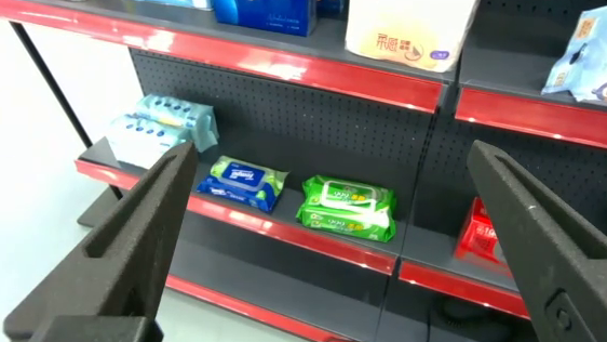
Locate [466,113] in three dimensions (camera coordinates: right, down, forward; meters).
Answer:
(0.202, -0.072, 0.432)

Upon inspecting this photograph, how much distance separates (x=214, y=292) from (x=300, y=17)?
0.780 metres

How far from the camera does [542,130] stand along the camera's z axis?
0.411m

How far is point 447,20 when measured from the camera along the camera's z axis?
401 mm

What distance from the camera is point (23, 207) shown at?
1391 mm

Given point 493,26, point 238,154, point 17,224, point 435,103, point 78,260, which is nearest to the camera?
point 78,260

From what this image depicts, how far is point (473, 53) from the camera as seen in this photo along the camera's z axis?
0.488m

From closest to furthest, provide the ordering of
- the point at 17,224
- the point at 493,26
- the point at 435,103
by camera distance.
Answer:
the point at 435,103, the point at 493,26, the point at 17,224

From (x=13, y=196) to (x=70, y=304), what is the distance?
175.9cm

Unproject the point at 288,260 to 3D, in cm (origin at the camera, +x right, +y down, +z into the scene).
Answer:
(-4.3, 26.8, 106.3)

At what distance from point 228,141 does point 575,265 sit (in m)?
0.889

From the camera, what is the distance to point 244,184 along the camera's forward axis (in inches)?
29.83

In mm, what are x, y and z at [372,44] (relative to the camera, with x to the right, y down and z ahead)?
(89, -163, 453)

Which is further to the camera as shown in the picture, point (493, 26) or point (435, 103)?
point (493, 26)

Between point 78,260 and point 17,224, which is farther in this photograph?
point 17,224

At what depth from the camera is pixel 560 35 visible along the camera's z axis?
1.736ft

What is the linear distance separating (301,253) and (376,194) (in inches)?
17.42

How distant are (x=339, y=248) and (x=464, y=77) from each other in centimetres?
40.7

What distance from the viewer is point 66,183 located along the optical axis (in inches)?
56.99

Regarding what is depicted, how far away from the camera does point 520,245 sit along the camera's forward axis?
9.8cm

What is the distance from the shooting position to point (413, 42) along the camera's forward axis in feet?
1.415

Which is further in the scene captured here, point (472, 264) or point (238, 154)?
point (238, 154)

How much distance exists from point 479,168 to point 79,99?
205.0cm
